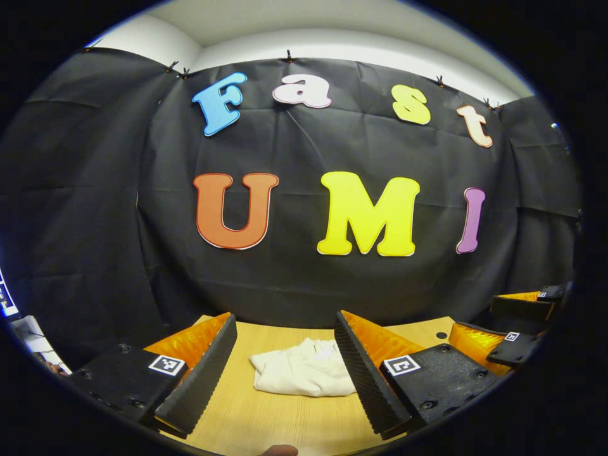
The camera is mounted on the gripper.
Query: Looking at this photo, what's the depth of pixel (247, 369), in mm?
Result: 386 millimeters
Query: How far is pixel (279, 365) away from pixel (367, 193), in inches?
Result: 24 inches
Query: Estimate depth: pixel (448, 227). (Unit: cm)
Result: 62 centimeters
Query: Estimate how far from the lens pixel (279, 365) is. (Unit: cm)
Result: 37 centimeters
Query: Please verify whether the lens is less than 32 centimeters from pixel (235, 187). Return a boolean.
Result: false
